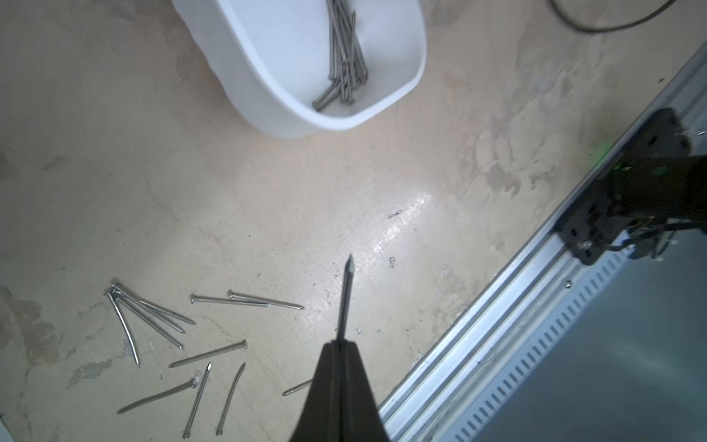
How much farther from the camera is the spot at (537, 312) than the desktop at (383, 172), in centimetres?
Answer:
5.5
Looking at this photo, what's the depth of the spot at (511, 74), in centimetres?
Answer:
26.1
Does the camera see the spot at (154, 176) from a shorter distance than the spot at (469, 177)? True or false?
Answer:
true
Say whether the spot at (72, 242) sits closer to the lens than the spot at (618, 142) does. True or false?
Answer:
true
Camera distance of the spot at (626, 224), in centimetres?
Answer:
30.0
